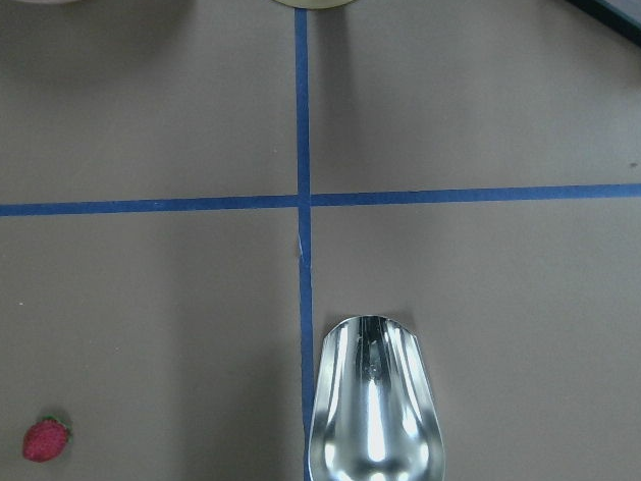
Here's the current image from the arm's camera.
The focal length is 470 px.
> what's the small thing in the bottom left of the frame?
It's a small red strawberry-like item with a bit of green on top.
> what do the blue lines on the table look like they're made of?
Blue tape
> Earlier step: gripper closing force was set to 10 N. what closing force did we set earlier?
10 N
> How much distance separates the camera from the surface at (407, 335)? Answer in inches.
14.4
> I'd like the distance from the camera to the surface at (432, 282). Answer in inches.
14.7
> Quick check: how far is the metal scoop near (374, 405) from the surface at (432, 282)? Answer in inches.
4.1
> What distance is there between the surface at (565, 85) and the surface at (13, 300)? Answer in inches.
19.0
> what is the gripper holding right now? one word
Nothing
